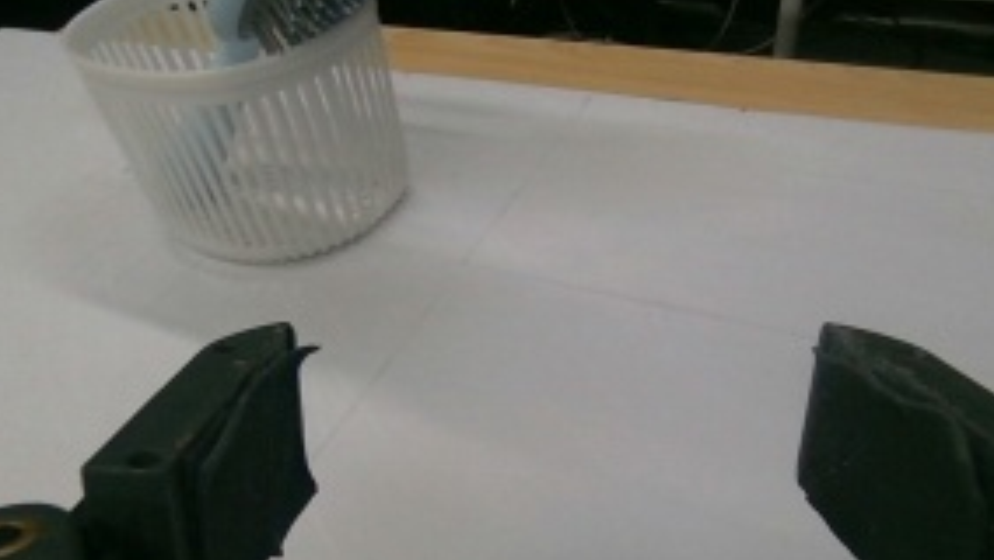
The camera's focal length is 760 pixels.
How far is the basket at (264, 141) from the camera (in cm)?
31.3
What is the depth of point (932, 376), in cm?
8.3
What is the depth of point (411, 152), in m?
0.392
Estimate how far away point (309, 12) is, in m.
0.262
